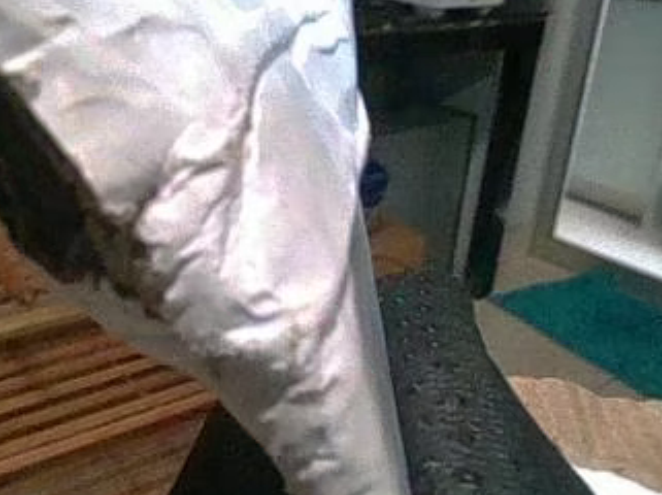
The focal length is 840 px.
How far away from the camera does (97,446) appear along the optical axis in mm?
981

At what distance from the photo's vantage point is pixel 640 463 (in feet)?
0.398

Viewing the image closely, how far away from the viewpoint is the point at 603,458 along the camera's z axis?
0.119 m

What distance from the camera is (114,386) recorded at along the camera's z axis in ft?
3.456

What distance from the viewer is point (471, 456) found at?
0.204 feet

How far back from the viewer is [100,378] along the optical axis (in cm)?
104.6

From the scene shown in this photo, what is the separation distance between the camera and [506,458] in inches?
2.46

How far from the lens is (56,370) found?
3.361 ft

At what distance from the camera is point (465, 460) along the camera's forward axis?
0.062 meters
